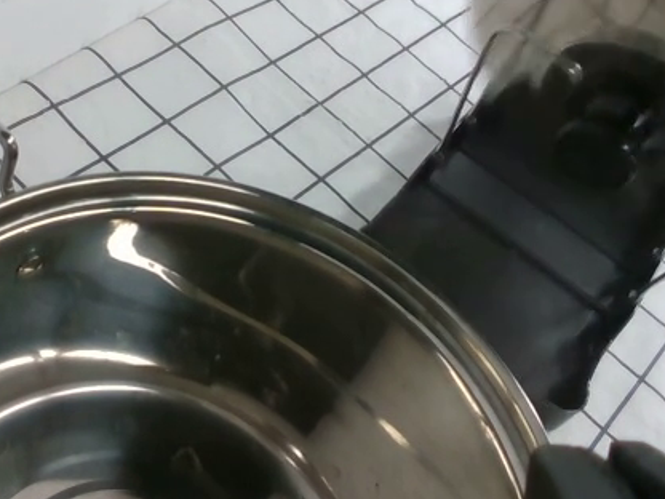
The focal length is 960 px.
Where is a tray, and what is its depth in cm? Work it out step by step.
Pixel: (515, 251)
Edges: (473, 111), (646, 284)
Size in the image = √((646 - 473)² + (284 - 111)²) = 245 px
True size ≈ 13.8 cm
Distance from the camera = focal length · true size / size in the image = 960 · 13.8 / 245 = 54.1 cm
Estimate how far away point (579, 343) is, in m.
0.503
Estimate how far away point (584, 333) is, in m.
0.507
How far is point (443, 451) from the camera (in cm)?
33.3
